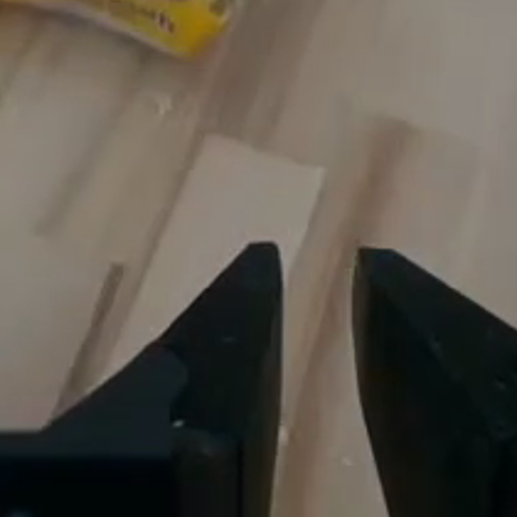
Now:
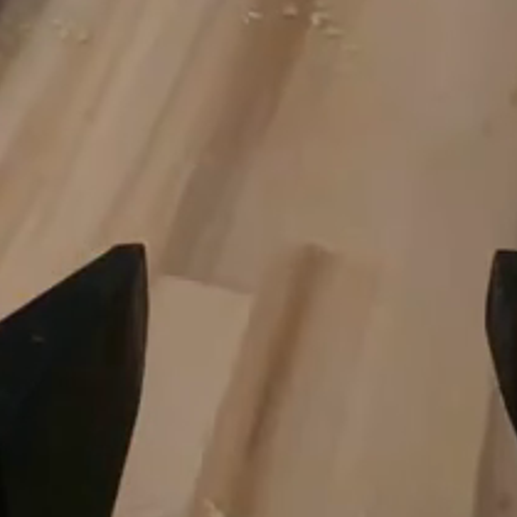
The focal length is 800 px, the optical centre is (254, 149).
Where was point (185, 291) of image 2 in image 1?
[241, 157]
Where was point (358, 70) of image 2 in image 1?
out of view
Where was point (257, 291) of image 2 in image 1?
[325, 167]
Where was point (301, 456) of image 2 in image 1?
hidden
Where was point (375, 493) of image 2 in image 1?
hidden
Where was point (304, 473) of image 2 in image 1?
hidden
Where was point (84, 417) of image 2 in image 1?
on the gripper
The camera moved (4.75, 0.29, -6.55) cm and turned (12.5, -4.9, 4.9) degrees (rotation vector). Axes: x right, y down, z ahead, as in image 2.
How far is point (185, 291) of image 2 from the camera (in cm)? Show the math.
In image 1: (241, 157)
Lens distortion: small
Corrected for the turn = (241, 157) rotated by (-12.5, 4.9, -4.9) degrees = (319, 333)
Shift in x = 319 − 185 = 134 px
Pixels from centre = 319 − 254 = 65 px
Depth = (focal length × move right − pixels from centre × move ahead) / shift = (800 × 4.75 − 65 × (-6.55)) / 134 = (3800 − (-425.75)) / 134 = 4225.75 / 134 = 31.5 cm
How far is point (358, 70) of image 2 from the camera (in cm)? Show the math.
In image 1: out of view, so can't triangulate
Depth by eye ≈ 37.4 cm
